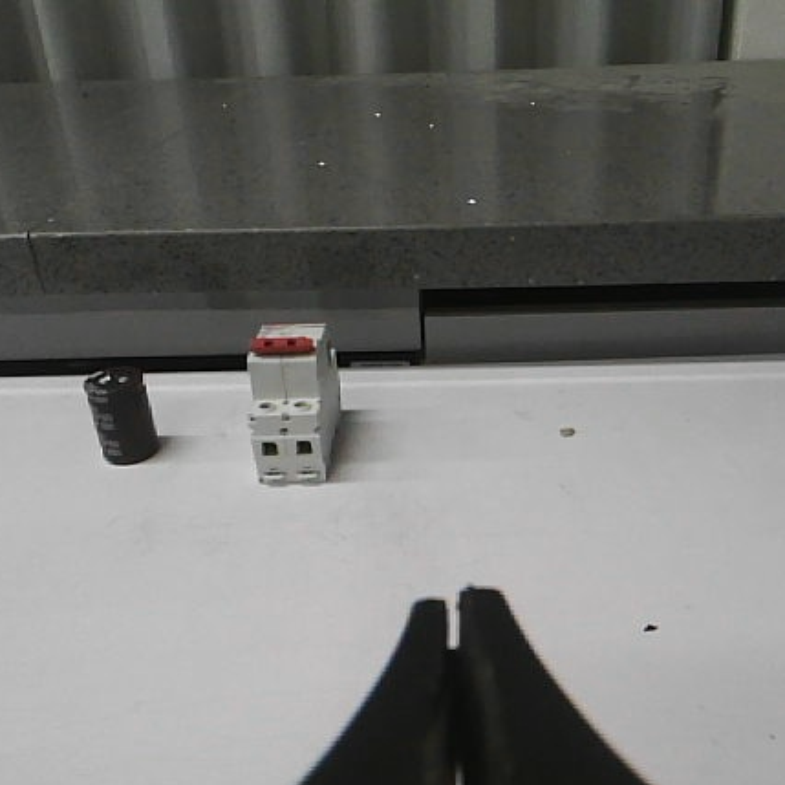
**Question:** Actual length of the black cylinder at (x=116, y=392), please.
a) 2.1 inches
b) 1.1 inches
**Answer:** a) 2.1 inches

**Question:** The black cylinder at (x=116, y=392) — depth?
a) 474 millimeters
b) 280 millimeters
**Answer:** a) 474 millimeters

